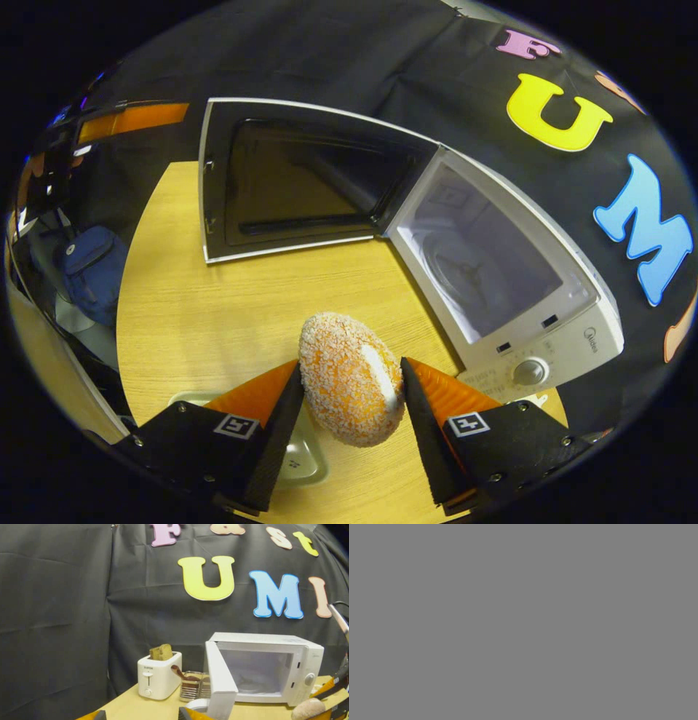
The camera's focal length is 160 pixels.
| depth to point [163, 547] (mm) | 974 |
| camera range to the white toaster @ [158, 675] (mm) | 536 |
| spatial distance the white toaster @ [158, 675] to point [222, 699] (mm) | 421 |
